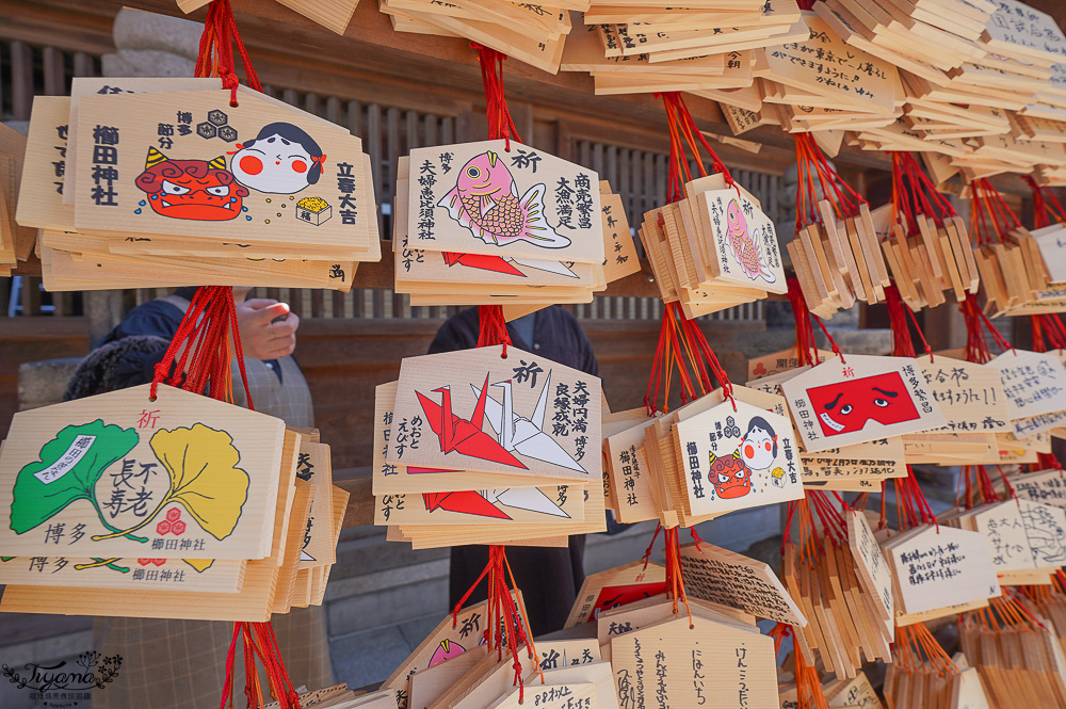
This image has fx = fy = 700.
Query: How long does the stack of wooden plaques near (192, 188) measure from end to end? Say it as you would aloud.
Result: eighteen centimetres
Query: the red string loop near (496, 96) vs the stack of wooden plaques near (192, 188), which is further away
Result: the red string loop
